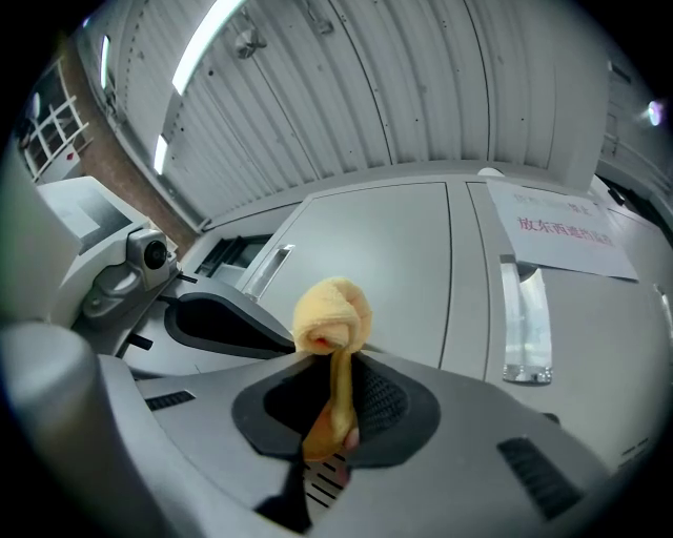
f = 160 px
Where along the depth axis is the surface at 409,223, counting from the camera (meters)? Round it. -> 0.18 m, roughly.
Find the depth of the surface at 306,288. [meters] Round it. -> 0.18 m, roughly.
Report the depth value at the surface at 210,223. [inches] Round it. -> The camera is 133 in from the surface at 210,223.
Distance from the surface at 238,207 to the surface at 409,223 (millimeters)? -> Just about 3194 mm.
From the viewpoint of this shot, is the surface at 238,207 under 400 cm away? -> yes
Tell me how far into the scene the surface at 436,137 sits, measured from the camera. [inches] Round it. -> Maybe 32 in.
